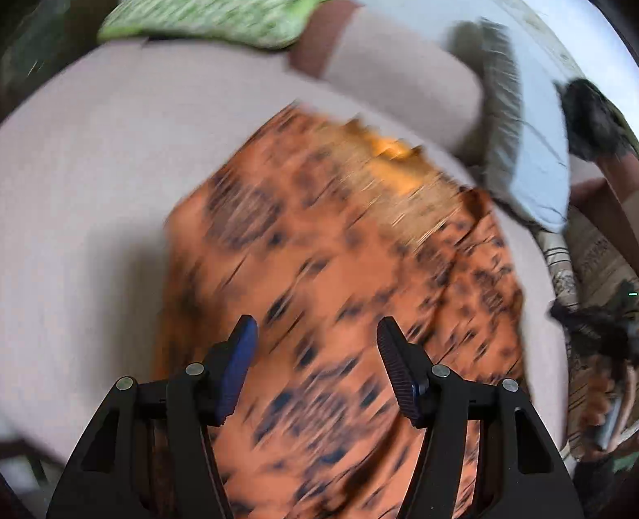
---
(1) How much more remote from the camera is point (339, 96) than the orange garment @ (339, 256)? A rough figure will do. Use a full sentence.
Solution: The difference in camera distance, point (339, 96) minus the orange garment @ (339, 256), is 21cm.
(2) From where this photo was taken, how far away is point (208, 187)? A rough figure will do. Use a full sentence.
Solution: From the viewpoint of this photo, point (208, 187) is 19cm away.
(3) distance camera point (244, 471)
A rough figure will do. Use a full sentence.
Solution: Point (244, 471) sits 12cm from the camera.
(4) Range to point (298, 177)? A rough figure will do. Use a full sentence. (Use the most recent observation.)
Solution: The estimated depth of point (298, 177) from the camera is 23cm.
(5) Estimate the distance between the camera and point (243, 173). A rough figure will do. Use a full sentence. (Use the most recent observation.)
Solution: The depth of point (243, 173) is 20cm.
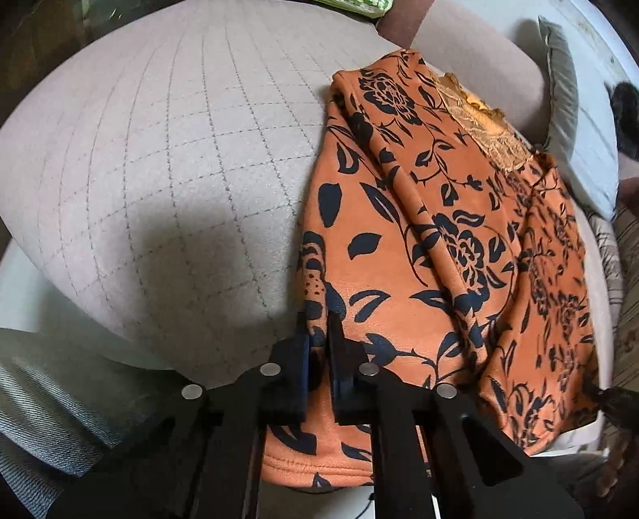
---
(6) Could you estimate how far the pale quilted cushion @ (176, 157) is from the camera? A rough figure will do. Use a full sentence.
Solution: The camera is separated from the pale quilted cushion @ (176, 157) by 14cm.
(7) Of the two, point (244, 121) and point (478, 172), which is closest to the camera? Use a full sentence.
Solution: Between point (244, 121) and point (478, 172), the one closer to the camera is point (244, 121).
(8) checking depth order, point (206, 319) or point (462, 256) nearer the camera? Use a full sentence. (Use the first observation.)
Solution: Comparing point (206, 319) with point (462, 256), the nearer to the camera is point (206, 319).
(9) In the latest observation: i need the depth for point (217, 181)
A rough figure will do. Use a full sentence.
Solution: From the lens, point (217, 181) is about 14cm away.
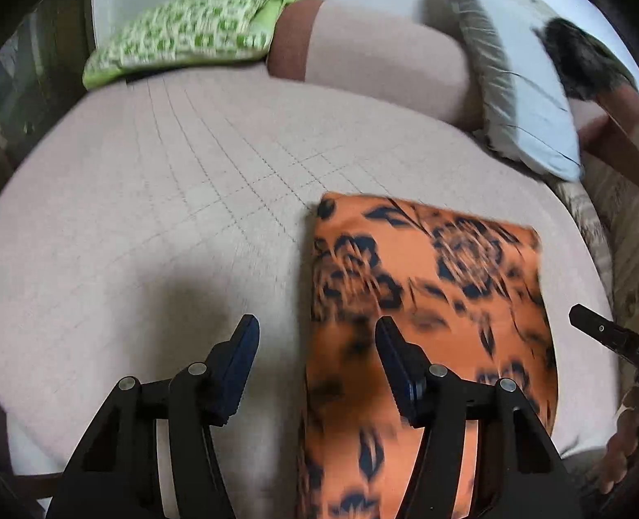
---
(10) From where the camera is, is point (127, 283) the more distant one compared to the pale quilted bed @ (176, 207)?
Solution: no
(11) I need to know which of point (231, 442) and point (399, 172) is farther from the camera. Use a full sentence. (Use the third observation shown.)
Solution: Of point (231, 442) and point (399, 172), the camera is farther from point (399, 172).
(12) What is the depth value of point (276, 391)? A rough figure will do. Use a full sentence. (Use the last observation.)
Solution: Judging by eye, point (276, 391) is 15cm from the camera.
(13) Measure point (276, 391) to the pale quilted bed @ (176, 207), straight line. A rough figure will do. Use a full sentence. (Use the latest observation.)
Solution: Point (276, 391) and the pale quilted bed @ (176, 207) sit about 19cm from each other.
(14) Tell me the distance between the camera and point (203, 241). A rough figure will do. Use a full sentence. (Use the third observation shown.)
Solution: Measured from the camera, point (203, 241) is 20cm away.
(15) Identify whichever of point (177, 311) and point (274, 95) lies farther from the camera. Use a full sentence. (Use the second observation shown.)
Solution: Checking point (177, 311) against point (274, 95), the farther from the camera turns out to be point (274, 95).
